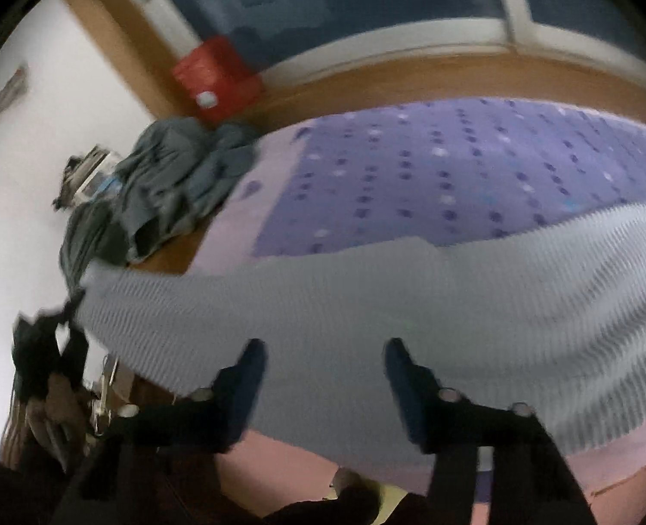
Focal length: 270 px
**Question:** Say which is more distant from the camera: the spot at pixel 507,162 or the spot at pixel 320,414.
**Answer:** The spot at pixel 507,162

**Question:** Is the separation between the spot at pixel 468,355 and the camera under 20 cm? Write 1 for yes and 0 for no.
**Answer:** 1

**Question:** In this picture, how far from the camera is the spot at pixel 503,310? A rough figure will do.
**Answer:** 14 cm

**Question:** The spot at pixel 476,441 or the spot at pixel 132,165, farther from camera?
**Answer:** The spot at pixel 132,165

**Question:** the depth at the spot at pixel 452,374? A rough figure will do.
**Answer:** 14 cm

**Question:** Roughly how far is the spot at pixel 452,374 from the spot at pixel 507,162 in the actual scene? A rough figure will do.
**Answer:** 22 cm

**Question:** Give an estimate of the distance between the spot at pixel 320,414 and the spot at pixel 132,165. A rough figure will do.
**Answer:** 51 cm

